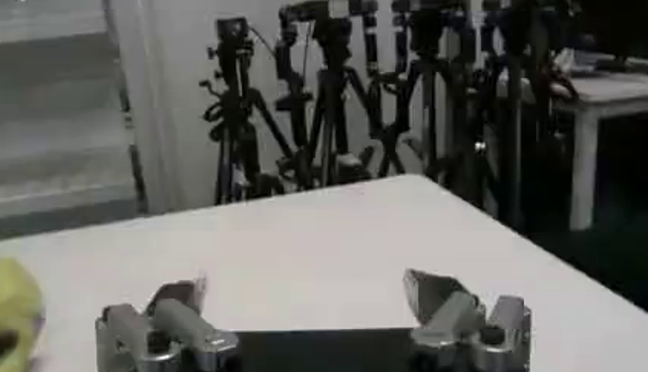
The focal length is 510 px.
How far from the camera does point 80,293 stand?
52.5cm

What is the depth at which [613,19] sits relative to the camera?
1465 millimetres

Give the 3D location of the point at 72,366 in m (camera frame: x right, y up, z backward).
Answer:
(-0.206, -0.148, -0.404)

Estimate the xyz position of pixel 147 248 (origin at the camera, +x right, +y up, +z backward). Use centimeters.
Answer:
(-22.0, -7.8, -62.1)

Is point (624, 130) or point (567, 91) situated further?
point (624, 130)

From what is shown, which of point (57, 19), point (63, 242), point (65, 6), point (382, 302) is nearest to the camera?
point (382, 302)

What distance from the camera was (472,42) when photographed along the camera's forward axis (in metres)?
1.32

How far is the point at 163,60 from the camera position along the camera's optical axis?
1602mm

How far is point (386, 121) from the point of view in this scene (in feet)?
5.49

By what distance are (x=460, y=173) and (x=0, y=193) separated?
113.6cm

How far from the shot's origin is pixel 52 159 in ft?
4.49

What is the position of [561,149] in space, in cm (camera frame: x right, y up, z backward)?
(62.0, 9.7, -135.7)

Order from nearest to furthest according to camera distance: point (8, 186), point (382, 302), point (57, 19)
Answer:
point (382, 302), point (57, 19), point (8, 186)

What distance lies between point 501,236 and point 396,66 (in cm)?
105.3

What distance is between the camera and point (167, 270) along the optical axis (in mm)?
561

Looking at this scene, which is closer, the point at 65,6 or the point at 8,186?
the point at 8,186

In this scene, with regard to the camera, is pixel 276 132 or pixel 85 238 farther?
pixel 276 132

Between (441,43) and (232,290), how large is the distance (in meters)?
1.14

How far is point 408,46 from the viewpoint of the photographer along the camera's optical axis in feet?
5.11

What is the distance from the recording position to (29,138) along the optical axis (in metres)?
1.40

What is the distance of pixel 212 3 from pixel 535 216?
1.21 m

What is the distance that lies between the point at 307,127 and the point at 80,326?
96.3 cm

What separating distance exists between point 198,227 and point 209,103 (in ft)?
3.50
